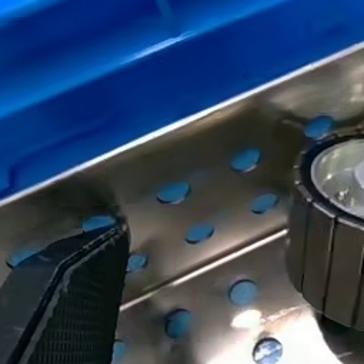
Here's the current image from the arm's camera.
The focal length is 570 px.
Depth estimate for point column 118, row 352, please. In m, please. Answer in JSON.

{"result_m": 0.115}

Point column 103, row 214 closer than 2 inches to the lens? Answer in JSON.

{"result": false}

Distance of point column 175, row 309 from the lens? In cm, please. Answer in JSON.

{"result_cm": 11.7}

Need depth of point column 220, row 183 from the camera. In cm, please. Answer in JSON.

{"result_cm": 10.7}

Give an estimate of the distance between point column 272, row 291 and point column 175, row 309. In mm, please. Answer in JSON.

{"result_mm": 20}

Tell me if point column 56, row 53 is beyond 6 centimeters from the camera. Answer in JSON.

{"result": true}

